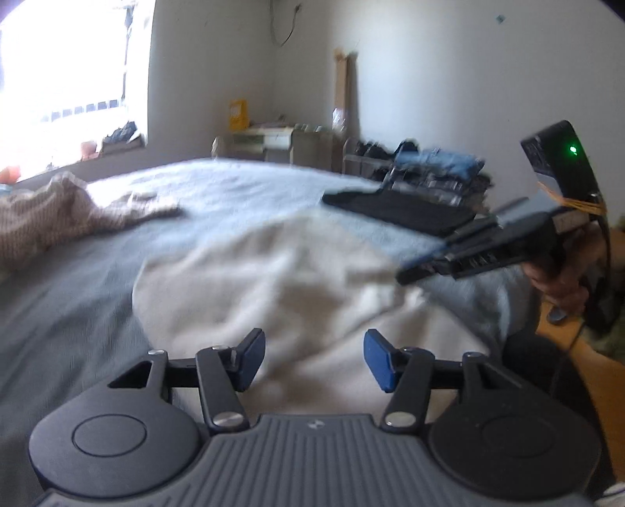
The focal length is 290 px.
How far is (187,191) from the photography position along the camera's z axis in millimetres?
789

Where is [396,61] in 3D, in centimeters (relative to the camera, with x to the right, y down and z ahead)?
(54.7, -138.0, 156.3)

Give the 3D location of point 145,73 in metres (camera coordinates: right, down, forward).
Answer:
(-1.325, -1.497, 1.611)

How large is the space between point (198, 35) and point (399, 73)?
5.422 ft

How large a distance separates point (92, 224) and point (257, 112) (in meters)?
2.237

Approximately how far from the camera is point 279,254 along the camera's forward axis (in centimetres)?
30.2

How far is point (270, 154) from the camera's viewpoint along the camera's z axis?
2041 mm

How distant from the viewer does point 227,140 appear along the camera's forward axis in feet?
7.296

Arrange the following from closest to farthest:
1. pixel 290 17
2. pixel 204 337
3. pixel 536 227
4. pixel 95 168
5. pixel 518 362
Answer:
1. pixel 536 227
2. pixel 204 337
3. pixel 518 362
4. pixel 95 168
5. pixel 290 17

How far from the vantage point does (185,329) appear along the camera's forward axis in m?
0.198

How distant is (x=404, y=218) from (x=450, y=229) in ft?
0.306

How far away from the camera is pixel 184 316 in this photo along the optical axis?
21.0 cm

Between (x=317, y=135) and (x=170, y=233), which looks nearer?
(x=170, y=233)

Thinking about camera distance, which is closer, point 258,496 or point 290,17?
point 258,496

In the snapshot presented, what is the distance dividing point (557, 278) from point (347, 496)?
21.9 cm

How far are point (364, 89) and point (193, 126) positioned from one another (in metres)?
1.365

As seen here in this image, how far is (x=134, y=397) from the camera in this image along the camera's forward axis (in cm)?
6.1

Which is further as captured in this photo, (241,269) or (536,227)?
(241,269)

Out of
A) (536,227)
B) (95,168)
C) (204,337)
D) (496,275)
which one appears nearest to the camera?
(536,227)

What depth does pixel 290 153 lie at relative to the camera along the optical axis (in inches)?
75.85

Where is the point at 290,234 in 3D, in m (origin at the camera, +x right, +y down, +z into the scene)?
(-0.030, -0.036, 0.341)

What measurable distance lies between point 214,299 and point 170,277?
0.061 m

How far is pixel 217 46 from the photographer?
184.7 centimetres
